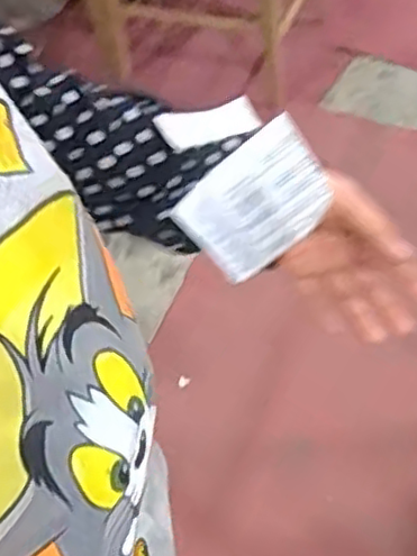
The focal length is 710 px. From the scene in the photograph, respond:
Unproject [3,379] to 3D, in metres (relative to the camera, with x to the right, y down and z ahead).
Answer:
(-0.073, 0.037, 0.260)

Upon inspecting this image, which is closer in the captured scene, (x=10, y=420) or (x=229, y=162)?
(x=10, y=420)

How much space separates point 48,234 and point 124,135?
8.13 inches

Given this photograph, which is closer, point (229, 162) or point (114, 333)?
point (114, 333)

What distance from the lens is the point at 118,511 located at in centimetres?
31.3

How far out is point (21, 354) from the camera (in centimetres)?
26.9

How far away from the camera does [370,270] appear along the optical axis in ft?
1.71

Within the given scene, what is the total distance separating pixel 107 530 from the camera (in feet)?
1.00

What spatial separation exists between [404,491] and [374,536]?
110mm

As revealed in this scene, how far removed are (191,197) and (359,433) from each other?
1055mm

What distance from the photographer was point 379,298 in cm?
52.2

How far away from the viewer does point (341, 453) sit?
1.39 meters

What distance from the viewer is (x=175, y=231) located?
19.91 inches

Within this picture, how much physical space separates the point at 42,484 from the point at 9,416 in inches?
1.14

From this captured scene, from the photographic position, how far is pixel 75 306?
0.957 ft

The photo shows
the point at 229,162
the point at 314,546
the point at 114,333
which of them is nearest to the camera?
the point at 114,333

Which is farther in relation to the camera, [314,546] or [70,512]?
[314,546]

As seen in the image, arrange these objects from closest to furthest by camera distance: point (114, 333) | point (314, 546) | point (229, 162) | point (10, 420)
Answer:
point (10, 420)
point (114, 333)
point (229, 162)
point (314, 546)

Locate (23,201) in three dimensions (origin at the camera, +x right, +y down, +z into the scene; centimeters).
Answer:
(-6.9, -2.8, 27.2)

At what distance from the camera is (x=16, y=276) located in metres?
0.27

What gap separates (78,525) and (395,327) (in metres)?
0.31

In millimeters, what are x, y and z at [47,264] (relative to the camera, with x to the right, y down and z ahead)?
(-62, -5, 281)
